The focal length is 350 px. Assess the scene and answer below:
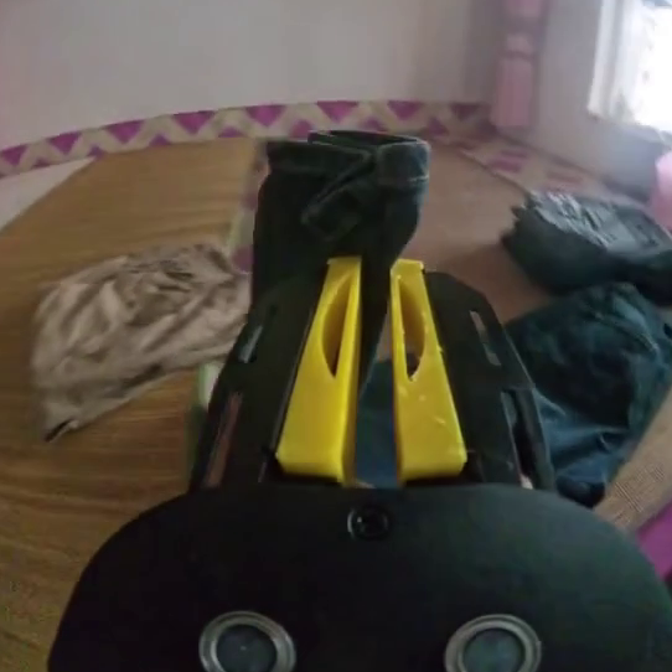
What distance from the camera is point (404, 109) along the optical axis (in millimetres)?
1763

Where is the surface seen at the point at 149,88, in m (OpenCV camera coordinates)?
(-1.082, -1.257, 1.447)

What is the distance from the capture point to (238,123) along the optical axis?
1.68 m

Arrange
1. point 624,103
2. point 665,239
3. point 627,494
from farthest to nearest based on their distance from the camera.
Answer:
point 624,103, point 665,239, point 627,494

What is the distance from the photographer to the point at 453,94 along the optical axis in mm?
1723

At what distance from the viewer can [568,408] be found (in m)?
0.43

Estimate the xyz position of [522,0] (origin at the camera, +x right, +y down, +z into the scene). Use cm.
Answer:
(96.8, -173.7, 108.8)

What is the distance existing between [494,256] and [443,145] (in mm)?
1122

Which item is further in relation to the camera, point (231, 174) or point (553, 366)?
point (231, 174)

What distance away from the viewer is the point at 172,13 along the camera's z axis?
1.19m

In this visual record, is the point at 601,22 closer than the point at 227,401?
No

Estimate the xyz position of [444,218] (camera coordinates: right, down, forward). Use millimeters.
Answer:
(309, -328, 924)

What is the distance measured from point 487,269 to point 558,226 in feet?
0.61

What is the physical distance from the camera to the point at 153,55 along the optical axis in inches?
52.06

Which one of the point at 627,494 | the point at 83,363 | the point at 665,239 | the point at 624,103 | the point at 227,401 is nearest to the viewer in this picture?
the point at 227,401

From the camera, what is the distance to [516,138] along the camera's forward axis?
67.08 inches

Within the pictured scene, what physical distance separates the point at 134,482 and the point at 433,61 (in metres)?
2.28

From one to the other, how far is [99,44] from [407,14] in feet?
5.75

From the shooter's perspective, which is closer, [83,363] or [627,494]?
[627,494]

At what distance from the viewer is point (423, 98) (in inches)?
67.95

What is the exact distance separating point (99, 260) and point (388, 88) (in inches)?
70.14

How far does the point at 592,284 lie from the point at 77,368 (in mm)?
921

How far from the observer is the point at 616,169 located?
3.903 ft
